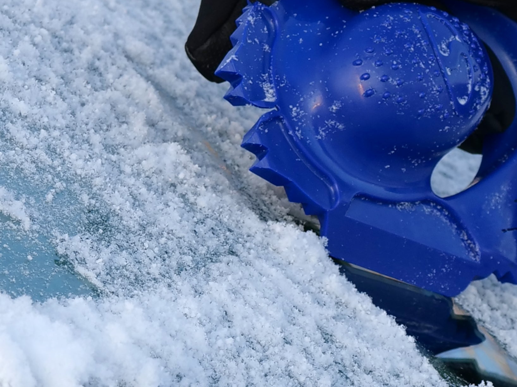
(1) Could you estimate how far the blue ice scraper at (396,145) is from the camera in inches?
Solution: 25.0 in
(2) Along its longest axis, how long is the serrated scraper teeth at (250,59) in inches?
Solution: 1.5 in
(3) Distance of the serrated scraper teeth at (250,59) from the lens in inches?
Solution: 24.4 in
